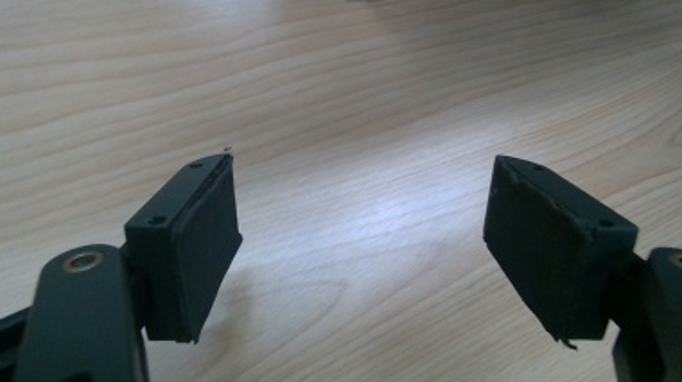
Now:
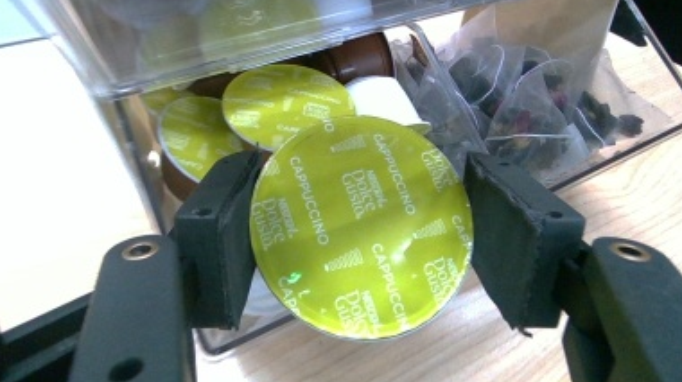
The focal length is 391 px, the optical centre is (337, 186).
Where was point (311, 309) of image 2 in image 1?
moved
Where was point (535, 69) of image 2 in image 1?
out of view
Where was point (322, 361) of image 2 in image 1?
[457, 36]
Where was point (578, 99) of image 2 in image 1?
out of view
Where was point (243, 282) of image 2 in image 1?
on the gripper
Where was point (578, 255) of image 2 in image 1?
on the gripper
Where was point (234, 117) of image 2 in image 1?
out of view
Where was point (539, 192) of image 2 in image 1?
on the gripper
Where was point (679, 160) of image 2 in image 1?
out of view
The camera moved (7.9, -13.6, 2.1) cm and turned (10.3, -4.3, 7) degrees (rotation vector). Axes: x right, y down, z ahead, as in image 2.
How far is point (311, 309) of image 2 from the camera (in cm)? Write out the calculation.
In image 1: it moved, so can't triangulate
Depth ~ 7.7 cm
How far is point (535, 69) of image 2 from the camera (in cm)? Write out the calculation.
In image 1: out of view, so can't triangulate
Depth ~ 22.4 cm
